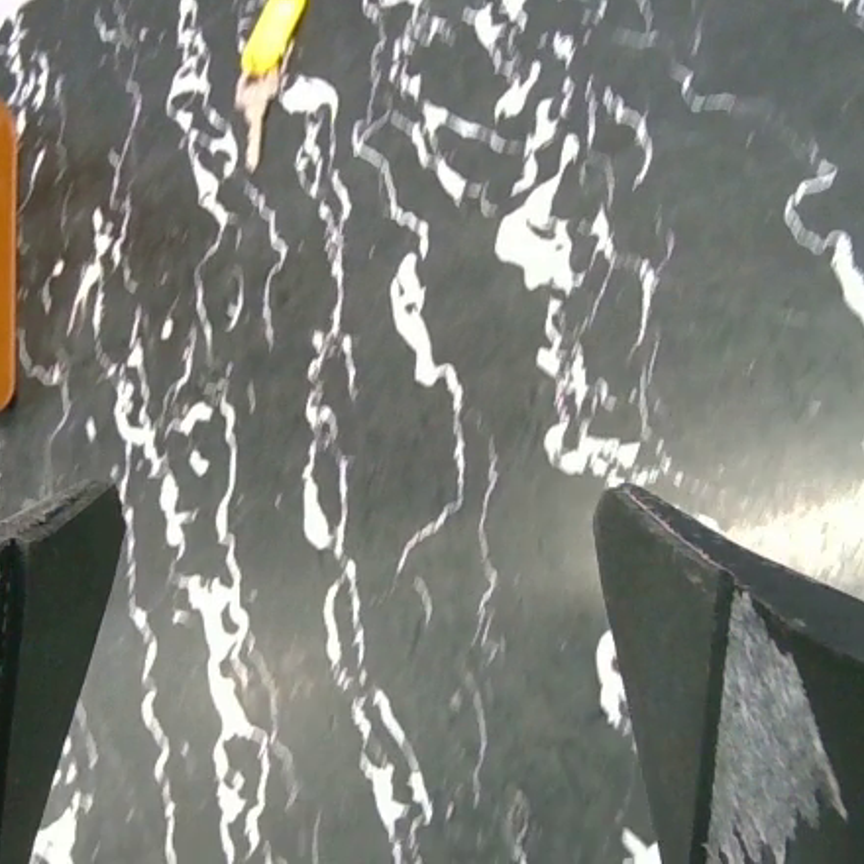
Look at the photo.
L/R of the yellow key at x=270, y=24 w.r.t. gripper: left
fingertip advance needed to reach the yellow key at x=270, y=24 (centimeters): 31.2
